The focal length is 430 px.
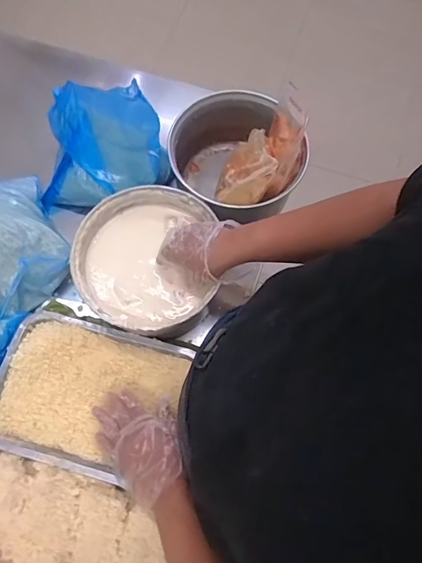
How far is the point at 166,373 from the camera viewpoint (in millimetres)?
676

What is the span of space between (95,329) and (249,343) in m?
0.30

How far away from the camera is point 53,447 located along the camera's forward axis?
25.08 inches

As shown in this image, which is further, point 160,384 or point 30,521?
point 160,384

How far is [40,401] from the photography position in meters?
0.66

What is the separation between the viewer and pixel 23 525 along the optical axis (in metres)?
0.56

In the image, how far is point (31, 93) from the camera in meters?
0.90

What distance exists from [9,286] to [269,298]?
44.4 centimetres

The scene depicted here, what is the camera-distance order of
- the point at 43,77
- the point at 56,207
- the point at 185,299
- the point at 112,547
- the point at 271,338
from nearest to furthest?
the point at 271,338 < the point at 112,547 < the point at 185,299 < the point at 56,207 < the point at 43,77

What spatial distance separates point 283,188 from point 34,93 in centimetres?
58.1

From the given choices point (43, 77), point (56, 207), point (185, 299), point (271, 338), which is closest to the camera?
point (271, 338)

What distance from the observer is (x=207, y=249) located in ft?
1.95

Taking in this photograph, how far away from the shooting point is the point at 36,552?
1.829 feet

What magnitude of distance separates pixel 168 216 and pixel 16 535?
19.60 inches

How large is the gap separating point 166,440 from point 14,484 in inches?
8.73

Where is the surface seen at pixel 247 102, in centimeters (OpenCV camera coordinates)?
(6.5, -31.7, 76.5)

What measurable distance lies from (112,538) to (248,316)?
34.9 centimetres

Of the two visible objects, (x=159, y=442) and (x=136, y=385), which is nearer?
(x=159, y=442)

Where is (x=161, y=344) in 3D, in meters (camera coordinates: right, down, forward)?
(-0.078, 0.099, 0.678)

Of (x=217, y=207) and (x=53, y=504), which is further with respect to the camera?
(x=217, y=207)

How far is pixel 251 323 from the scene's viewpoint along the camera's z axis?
482 millimetres

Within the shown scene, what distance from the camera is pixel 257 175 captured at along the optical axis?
685 mm

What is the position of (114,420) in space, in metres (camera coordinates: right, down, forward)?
(-0.141, 0.203, 0.629)
